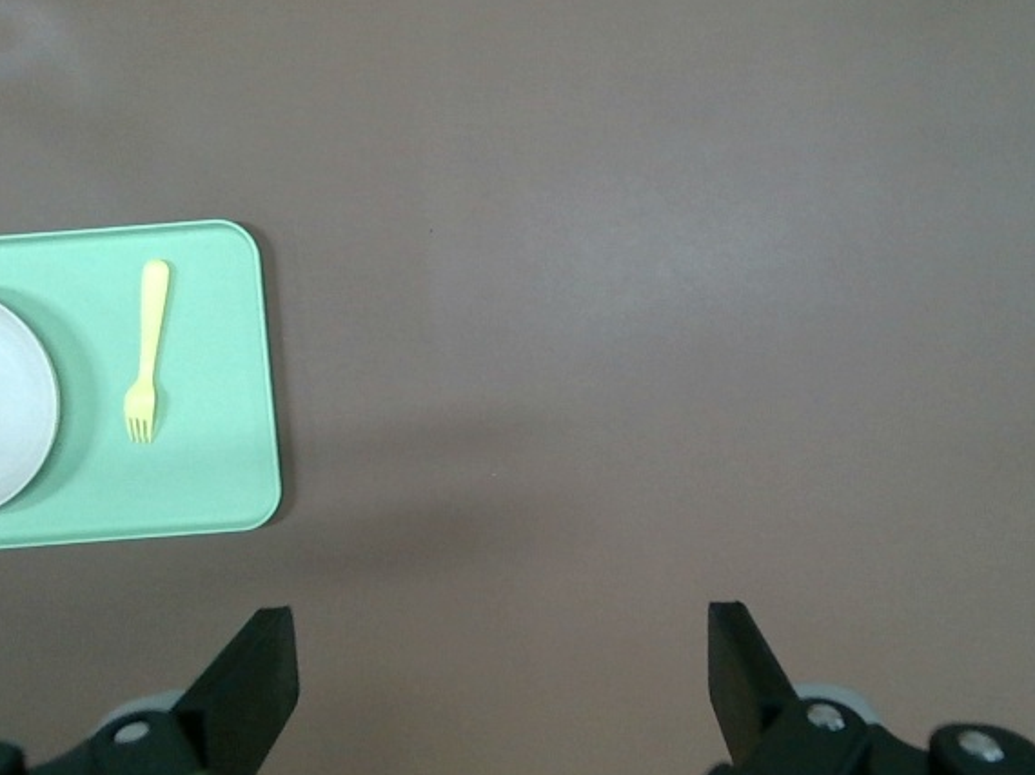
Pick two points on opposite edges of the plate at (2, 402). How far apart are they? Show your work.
Actual span ~ 15.7 cm
Edge pixels: (11, 313), (11, 498)
Span in the image = 498 - 313 = 185 px
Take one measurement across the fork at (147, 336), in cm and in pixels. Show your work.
Actual span ~ 15.8 cm
Edge pixels: (137, 442), (155, 259)
Span in the image = sqrt((155 - 137)**2 + (442 - 259)**2) = 184 px
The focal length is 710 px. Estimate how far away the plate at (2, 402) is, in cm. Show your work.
Distance from the camera = focal length * actual span / span in the image = 710 * 15.7 / 185 = 60.3 cm
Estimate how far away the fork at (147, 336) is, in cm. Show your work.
Distance from the camera = focal length * actual span / span in the image = 710 * 15.8 / 184 = 61.0 cm
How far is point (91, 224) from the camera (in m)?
0.595
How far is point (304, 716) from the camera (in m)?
0.618
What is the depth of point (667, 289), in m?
0.599
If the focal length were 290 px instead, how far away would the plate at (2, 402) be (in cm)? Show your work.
Distance from the camera = focal length * actual span / span in the image = 290 * 15.7 / 185 = 24.6 cm
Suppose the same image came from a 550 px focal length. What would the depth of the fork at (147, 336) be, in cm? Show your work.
Distance from the camera = focal length * actual span / span in the image = 550 * 15.8 / 184 = 47.2 cm
